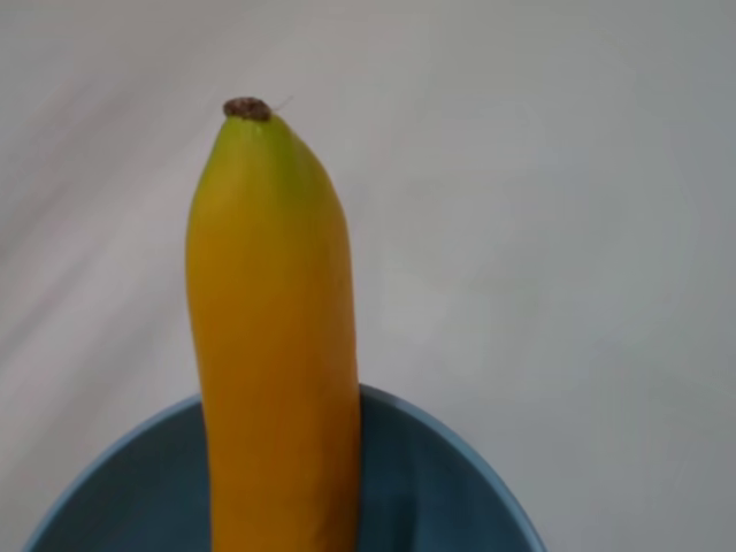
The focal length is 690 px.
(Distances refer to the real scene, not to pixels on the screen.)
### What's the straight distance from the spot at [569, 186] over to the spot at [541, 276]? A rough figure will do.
52 mm

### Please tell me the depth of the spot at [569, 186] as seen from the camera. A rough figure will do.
325 mm

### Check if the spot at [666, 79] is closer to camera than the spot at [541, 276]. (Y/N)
N

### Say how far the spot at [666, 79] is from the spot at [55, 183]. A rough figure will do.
351 mm

